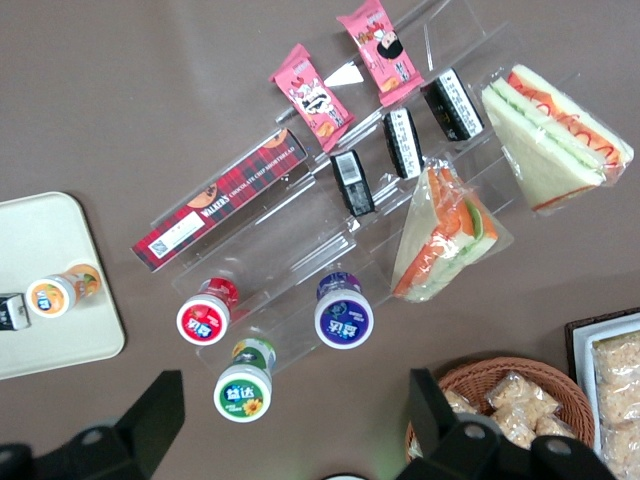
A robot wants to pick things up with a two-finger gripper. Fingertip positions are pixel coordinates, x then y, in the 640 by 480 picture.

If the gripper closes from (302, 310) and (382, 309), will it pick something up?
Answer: Yes

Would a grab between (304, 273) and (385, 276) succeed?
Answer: No

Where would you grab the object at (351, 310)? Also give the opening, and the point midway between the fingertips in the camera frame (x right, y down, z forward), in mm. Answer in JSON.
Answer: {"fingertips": [[305, 316], [379, 303]], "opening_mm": 75, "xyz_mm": [18, 69, 383]}

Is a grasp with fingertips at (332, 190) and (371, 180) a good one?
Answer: Yes

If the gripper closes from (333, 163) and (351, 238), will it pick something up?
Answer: No

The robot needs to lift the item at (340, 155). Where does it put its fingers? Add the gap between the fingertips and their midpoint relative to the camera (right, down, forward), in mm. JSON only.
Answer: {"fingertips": [[326, 196], [377, 171]], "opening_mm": 65, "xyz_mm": [32, -65, 445]}

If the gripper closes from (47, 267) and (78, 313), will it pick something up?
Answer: Yes

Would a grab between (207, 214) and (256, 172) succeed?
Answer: No

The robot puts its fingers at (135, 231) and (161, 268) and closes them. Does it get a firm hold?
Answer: No

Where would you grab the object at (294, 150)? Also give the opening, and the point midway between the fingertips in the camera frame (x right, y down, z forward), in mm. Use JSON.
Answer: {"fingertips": [[207, 179], [239, 220]], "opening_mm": 62, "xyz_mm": [-125, -50, 478]}

